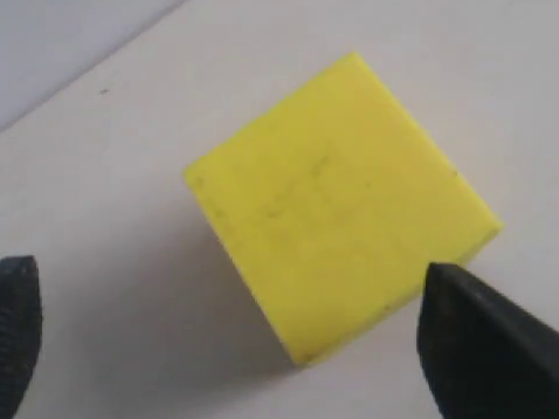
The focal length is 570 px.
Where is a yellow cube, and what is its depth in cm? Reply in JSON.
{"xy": [332, 200], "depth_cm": 14.6}
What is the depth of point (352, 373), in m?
0.189
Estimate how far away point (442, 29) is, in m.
0.217
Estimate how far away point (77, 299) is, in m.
0.220
